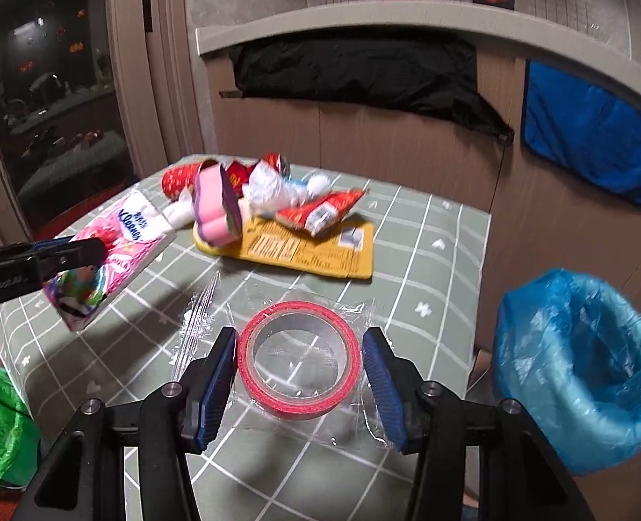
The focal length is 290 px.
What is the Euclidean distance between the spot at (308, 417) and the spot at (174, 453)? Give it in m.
roughly 0.064 m
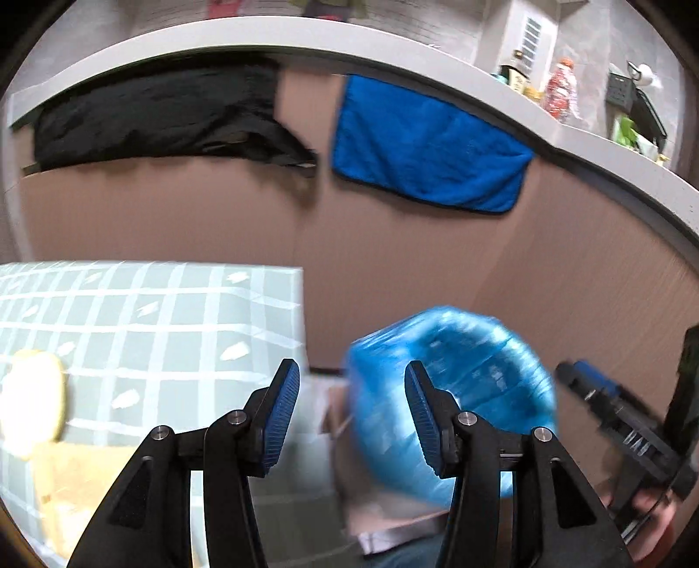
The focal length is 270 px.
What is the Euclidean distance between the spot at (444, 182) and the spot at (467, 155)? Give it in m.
roughly 0.063 m
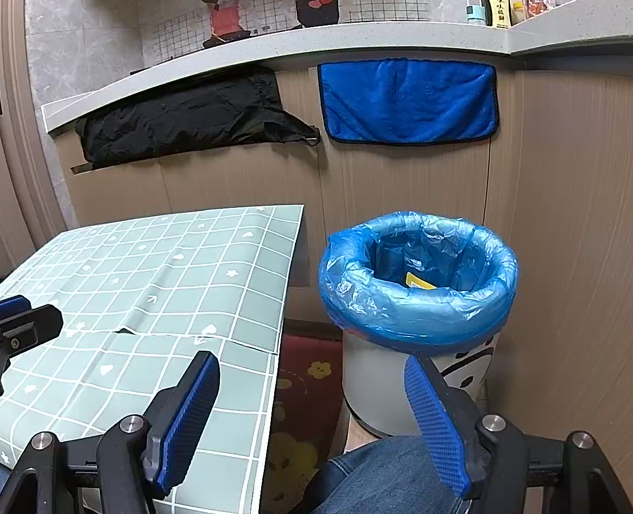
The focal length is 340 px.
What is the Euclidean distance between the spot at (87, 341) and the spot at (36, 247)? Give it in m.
roughly 0.907 m
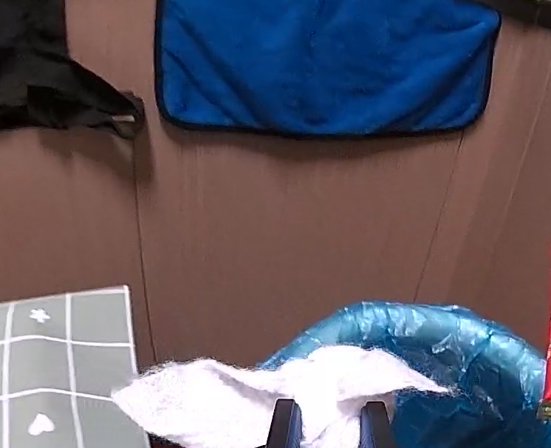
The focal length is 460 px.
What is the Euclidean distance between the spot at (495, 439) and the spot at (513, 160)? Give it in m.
roughly 0.312 m
